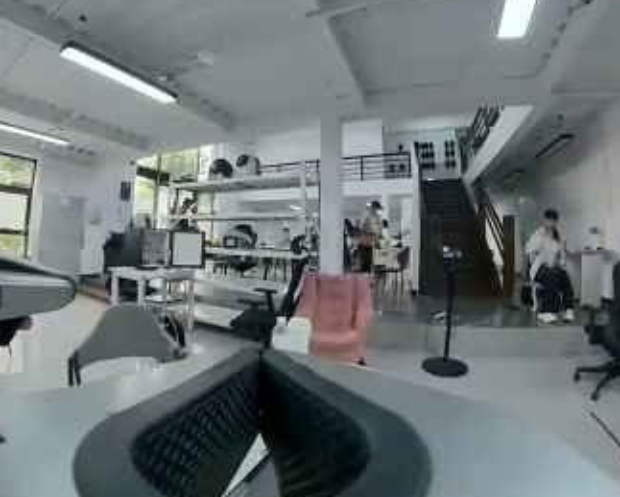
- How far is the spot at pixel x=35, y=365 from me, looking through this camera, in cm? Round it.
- 185 centimetres
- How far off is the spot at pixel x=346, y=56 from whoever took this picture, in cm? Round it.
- 224 centimetres
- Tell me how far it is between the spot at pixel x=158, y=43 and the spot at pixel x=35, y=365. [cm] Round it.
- 318 centimetres
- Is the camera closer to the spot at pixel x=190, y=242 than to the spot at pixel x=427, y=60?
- no
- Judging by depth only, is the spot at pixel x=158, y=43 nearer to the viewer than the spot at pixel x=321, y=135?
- yes
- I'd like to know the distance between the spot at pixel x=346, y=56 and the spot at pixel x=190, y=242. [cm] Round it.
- 261 centimetres
